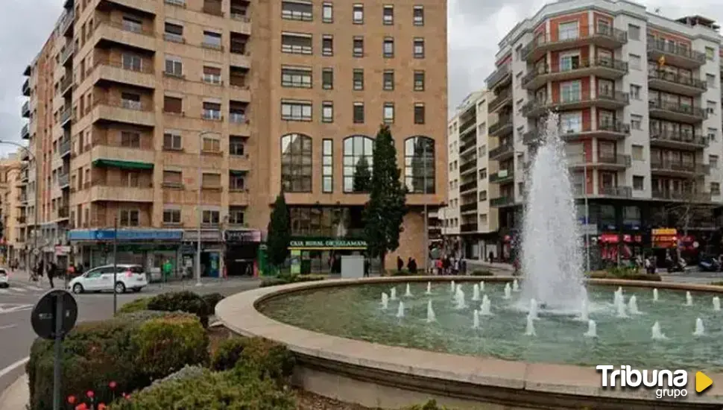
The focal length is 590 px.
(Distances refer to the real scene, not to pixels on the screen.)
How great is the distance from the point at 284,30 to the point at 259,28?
2.67m

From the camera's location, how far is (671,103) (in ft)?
201

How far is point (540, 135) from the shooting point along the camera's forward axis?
194 feet

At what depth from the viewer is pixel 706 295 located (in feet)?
57.6

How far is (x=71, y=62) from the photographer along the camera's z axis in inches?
2163

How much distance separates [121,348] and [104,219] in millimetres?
40482

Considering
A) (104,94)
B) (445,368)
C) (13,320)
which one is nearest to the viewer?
(445,368)

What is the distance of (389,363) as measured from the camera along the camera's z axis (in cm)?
621

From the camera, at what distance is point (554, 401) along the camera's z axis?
548cm

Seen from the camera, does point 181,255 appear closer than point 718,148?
Yes

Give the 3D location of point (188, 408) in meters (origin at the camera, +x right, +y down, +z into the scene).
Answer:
(-1.40, 1.64, 4.73)

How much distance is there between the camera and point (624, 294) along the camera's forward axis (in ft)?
59.8

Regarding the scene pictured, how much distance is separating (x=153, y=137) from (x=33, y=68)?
127 ft

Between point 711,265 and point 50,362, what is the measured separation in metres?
53.9

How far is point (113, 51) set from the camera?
150 feet

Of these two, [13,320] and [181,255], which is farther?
[181,255]

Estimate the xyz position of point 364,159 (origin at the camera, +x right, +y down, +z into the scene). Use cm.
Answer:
(30, -403, 5238)

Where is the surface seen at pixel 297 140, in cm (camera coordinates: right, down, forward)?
(-563, -570, 5181)

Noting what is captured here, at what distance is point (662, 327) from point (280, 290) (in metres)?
9.71

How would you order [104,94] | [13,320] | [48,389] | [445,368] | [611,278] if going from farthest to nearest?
[104,94] → [611,278] → [13,320] → [48,389] → [445,368]

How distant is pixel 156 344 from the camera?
26.0 feet

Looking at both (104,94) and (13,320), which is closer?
(13,320)

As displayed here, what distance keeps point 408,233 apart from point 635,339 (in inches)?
1677
